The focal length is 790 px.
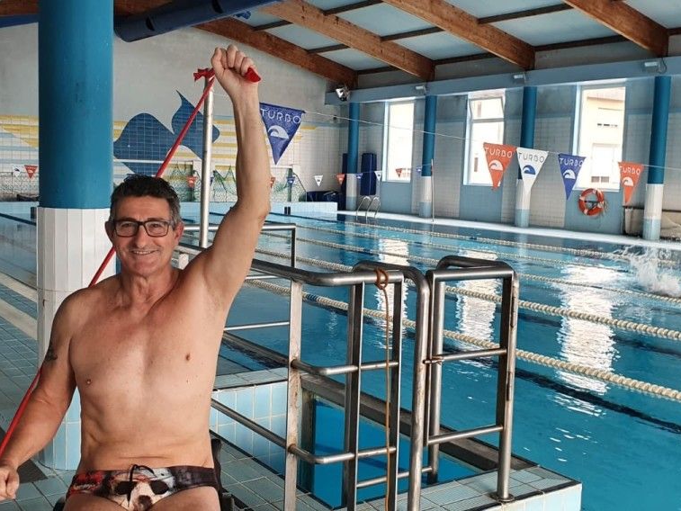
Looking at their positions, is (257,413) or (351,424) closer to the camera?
(351,424)

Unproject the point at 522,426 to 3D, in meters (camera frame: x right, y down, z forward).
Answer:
(1.18, 1.12, 5.18)

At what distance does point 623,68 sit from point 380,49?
21.9ft

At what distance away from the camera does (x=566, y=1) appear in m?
15.3

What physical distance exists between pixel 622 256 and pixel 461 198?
29.7ft

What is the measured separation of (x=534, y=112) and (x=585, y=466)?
55.8 ft

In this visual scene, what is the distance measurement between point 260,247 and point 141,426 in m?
11.6

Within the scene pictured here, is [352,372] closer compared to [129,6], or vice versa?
[352,372]

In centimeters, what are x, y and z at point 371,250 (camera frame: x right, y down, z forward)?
(55, -9, 1423)

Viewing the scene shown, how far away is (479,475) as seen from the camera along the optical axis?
3.58 m

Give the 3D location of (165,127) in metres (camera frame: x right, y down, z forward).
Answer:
(-5.24, -3.83, 23.51)

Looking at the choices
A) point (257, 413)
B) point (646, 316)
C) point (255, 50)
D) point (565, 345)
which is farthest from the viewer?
point (255, 50)

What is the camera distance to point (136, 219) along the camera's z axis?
2020 mm

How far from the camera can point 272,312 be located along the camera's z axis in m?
8.36

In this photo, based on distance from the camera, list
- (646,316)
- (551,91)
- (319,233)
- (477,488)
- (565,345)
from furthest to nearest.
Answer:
1. (551,91)
2. (319,233)
3. (646,316)
4. (565,345)
5. (477,488)

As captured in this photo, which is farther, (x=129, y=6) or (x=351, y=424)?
(x=129, y=6)

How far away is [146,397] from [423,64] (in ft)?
71.3

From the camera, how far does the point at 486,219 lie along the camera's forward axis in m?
22.6

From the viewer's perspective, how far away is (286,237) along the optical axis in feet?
54.7

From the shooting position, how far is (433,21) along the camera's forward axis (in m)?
17.7

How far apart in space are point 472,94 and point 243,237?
21.7 m

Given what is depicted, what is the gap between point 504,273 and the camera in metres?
3.07

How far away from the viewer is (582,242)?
1717 cm
